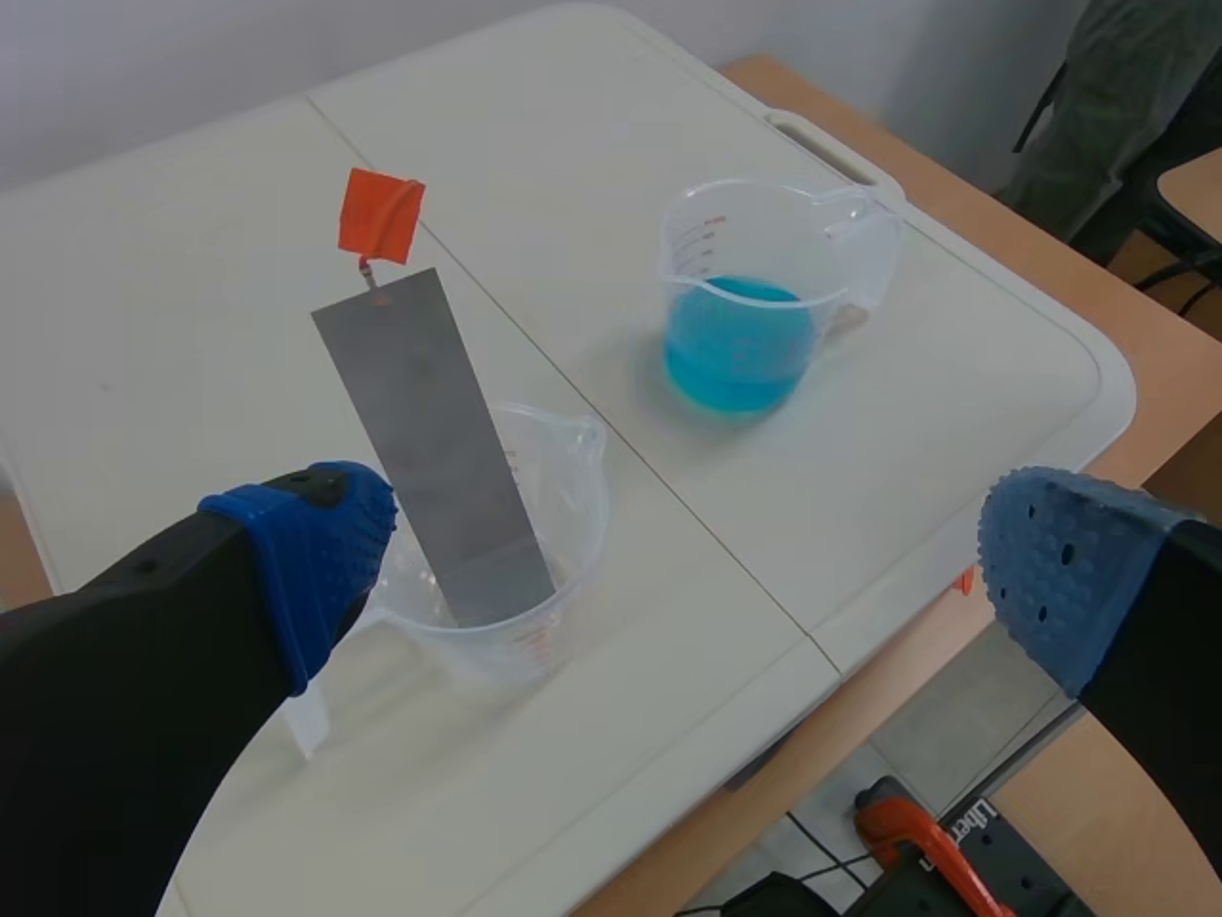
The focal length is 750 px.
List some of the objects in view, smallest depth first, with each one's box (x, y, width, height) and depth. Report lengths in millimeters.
1. clear plastic measuring cup: [369, 405, 240, 279]; 286 mm
2. blue liquid: [664, 277, 151, 136]; 350 mm
3. clear plastic measuring cup: [659, 180, 242, 231]; 405 mm

